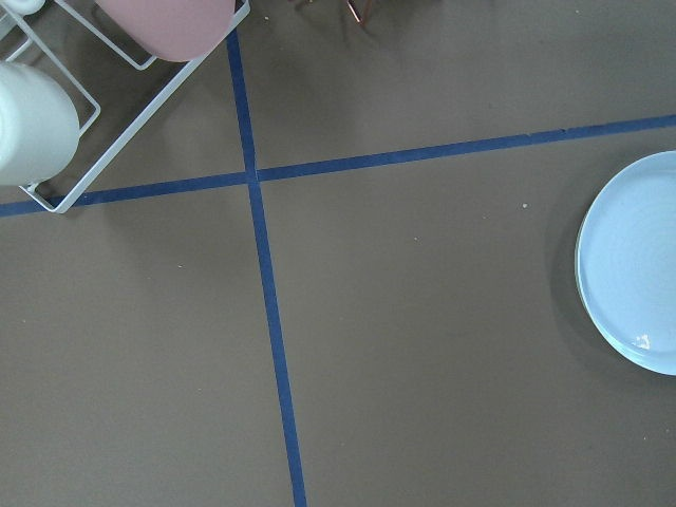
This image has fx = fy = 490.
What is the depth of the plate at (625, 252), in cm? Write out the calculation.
True span ≈ 15.8 cm
Edges: (625, 168), (625, 356)
Span in the image = 356 − 168 = 188 px
Depth = focal length × true span ÷ span in the image = 490 × 15.8 ÷ 188 = 41.2 cm
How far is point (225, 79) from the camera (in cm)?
39.7
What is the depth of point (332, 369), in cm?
40.4
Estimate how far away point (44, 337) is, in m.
0.386
